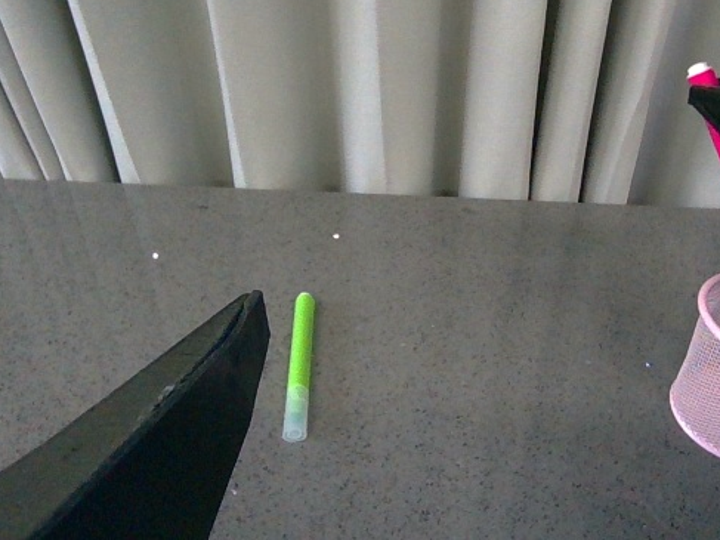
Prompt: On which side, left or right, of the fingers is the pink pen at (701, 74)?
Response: Right, no doubt.

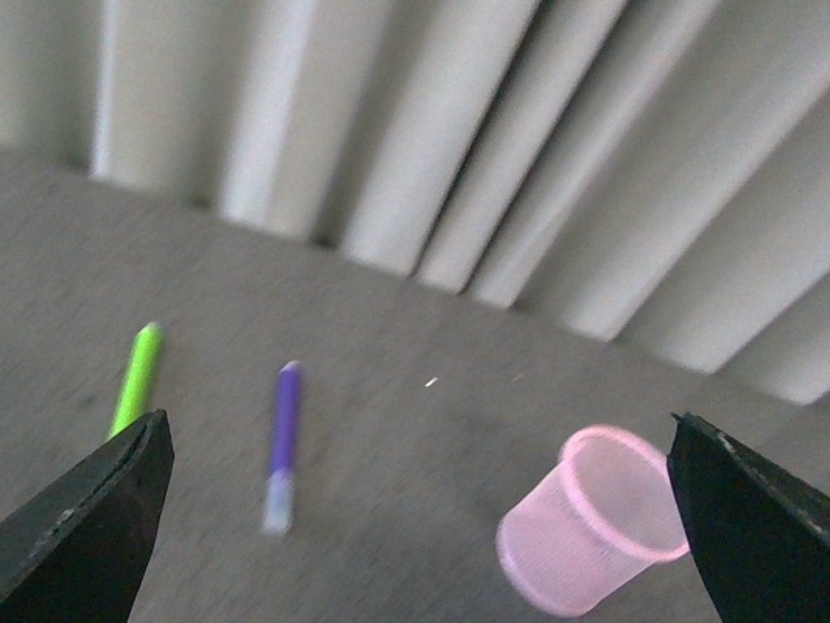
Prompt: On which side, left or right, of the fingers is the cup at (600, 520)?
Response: Right, no doubt.

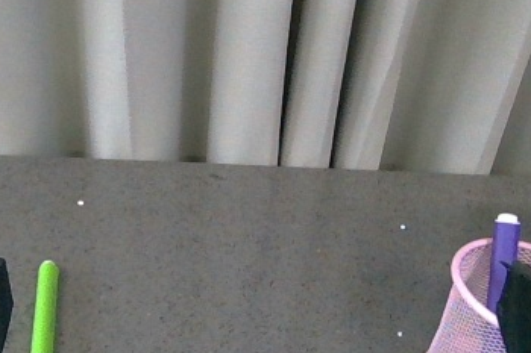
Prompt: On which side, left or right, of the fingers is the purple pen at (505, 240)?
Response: Right, no doubt.

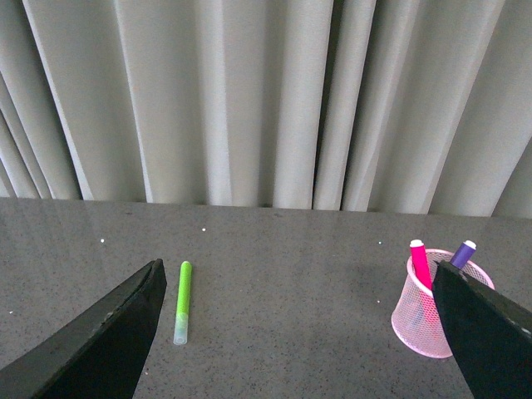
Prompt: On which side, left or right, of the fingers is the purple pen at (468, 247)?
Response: Right, no doubt.

